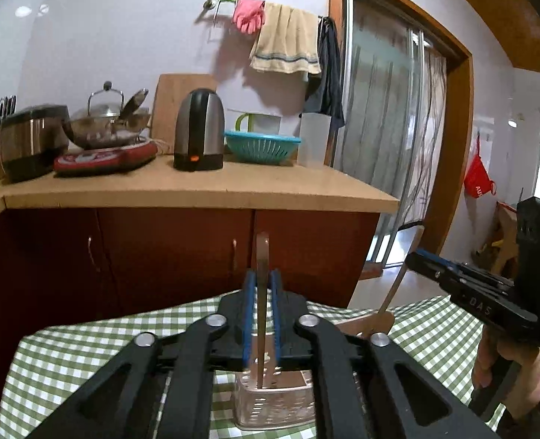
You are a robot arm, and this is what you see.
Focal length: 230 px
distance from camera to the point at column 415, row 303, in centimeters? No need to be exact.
Estimated at 48 centimeters.
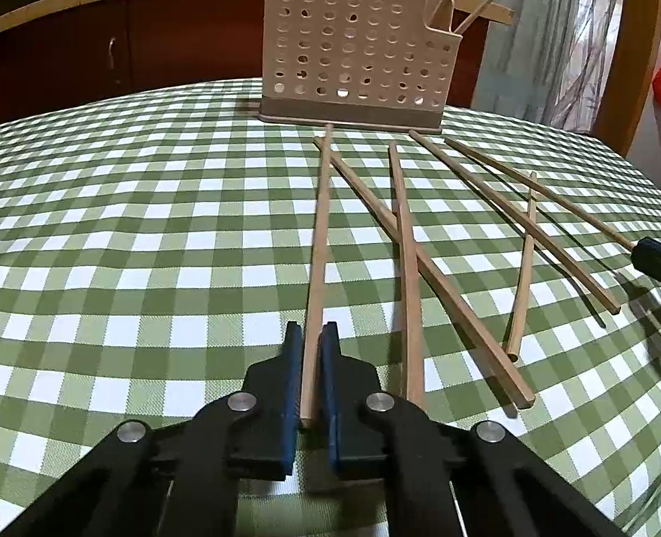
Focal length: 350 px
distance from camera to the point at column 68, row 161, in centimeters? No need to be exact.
Estimated at 22 centimeters.
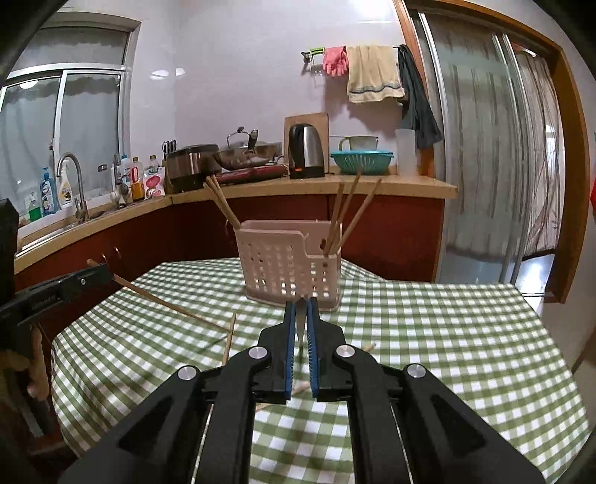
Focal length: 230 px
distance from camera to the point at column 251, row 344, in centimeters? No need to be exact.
Estimated at 32 centimeters.
